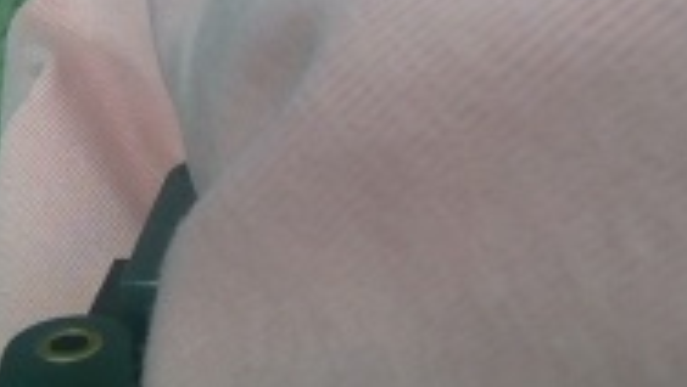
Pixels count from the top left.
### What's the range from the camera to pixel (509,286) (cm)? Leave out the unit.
6

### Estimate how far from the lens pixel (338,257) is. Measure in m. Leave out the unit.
0.07

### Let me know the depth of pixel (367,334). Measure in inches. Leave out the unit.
3

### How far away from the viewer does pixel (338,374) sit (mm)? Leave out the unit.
67

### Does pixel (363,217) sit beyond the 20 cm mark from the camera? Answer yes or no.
No

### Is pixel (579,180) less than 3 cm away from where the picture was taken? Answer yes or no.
No

